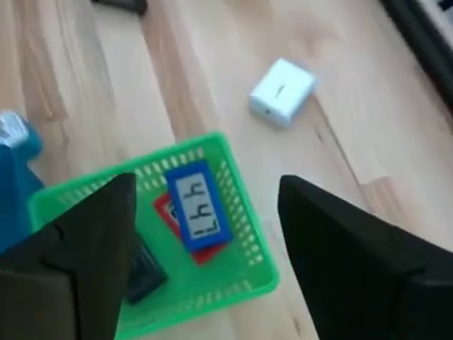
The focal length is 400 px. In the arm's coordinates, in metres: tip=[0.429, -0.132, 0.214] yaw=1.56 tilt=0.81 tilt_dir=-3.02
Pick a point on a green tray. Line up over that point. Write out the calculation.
Green tray: pixel (204, 287)
Spot straight below the gripper: (223, 267)
Gap right in the image ~ -0.016 m
Gap up in the image ~ -0.014 m
Image right, in the arm's axes = (cos(yaw), sin(yaw)) = (cos(1.56), sin(1.56)) = (0.011, 1.000)
Image up, in the arm's axes = (-sin(yaw), cos(yaw)) = (-1.000, 0.011)
Move = gap right * image right + gap up * image up = -0.016 * (0.011, 1.000) + (-0.014) * (-1.000, 0.011) = (0.014, -0.016) m
New position = tip + move = (0.429, -0.132) + (0.014, -0.016) = (0.443, -0.148) m
Distance to move = sqrt(0.014**2 + (-0.016)**2) = 0.021 m
Lined up before the move (within 0.02 m)? 0.021 >= 0.02, so no
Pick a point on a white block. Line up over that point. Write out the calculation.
White block: pixel (278, 96)
Spot straight below the gripper: (223, 267)
Gap right in the image ~ 0.051 m
Gap up in the image ~ 0.132 m
Image right, in the arm's axes = (cos(yaw), sin(yaw)) = (cos(1.56), sin(1.56)) = (0.011, 1.000)
Image up, in the arm's axes = (-sin(yaw), cos(yaw)) = (-1.000, 0.011)
Move = gap right * image right + gap up * image up = 0.051 * (0.011, 1.000) + 0.132 * (-1.000, 0.011) = (-0.131, 0.052) m
New position = tip + move = (0.429, -0.132) + (-0.131, 0.052) = (0.298, -0.080) m
Distance to move = sqrt((-0.131)**2 + 0.052**2) = 0.141 m
Lined up before the move (within 0.02 m)? 0.141 >= 0.02, so no
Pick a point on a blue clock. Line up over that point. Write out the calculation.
Blue clock: pixel (204, 226)
Spot straight below the gripper: (223, 267)
Gap right in the image ~ -0.013 m
Gap up in the image ~ 0.027 m
Image right, in the arm's axes = (cos(yaw), sin(yaw)) = (cos(1.56), sin(1.56)) = (0.011, 1.000)
Image up, in the arm's axes = (-sin(yaw), cos(yaw)) = (-1.000, 0.011)
Move = gap right * image right + gap up * image up = -0.013 * (0.011, 1.000) + 0.027 * (-1.000, 0.011) = (-0.027, -0.013) m
New position = tip + move = (0.429, -0.132) + (-0.027, -0.013) = (0.402, -0.145) m
Distance to move = sqrt((-0.027)**2 + (-0.013)**2) = 0.030 m
Lined up before the move (within 0.02 m)? 0.030 >= 0.02, so no
